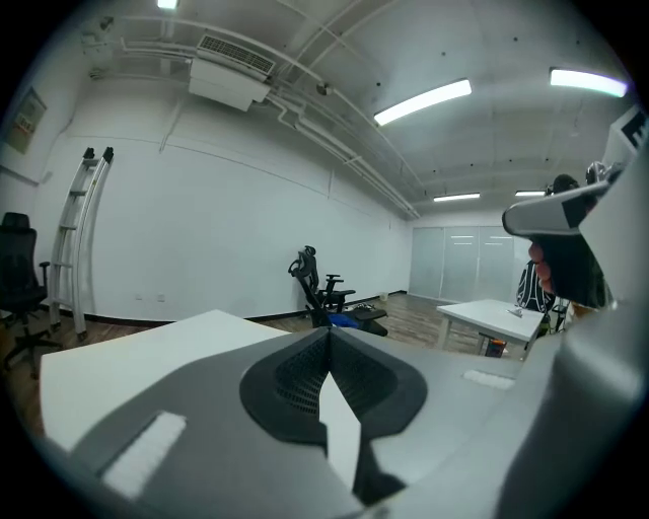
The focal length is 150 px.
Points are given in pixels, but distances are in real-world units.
### From pixel (329,254), how far is pixel (385,300)? Use a full sentence.
The straight-line distance between pixel (329,254) and pixel (385,300) is 121 cm.

### Work out how much farther pixel (329,254) lies from the camera than pixel (259,270) does. Use a full sentence.
The additional distance from the camera to pixel (329,254), beyond pixel (259,270), is 45 cm.

### which is deeper pixel (381,216) or pixel (210,192)
Use a full sentence.
When pixel (381,216) and pixel (210,192) are compared by camera distance, the farther is pixel (381,216).

### camera distance: pixel (275,230) less than pixel (385,300)?
yes

### Checking: how far is pixel (435,181) from my camera right now? Use a full sentence.
By my estimate, pixel (435,181) is 202 cm from the camera.

### How far apart are pixel (435,181) and pixel (259,270) in real space, point to point? Use a full sentence.
A straight line from pixel (435,181) to pixel (259,270) would be 285 cm long.

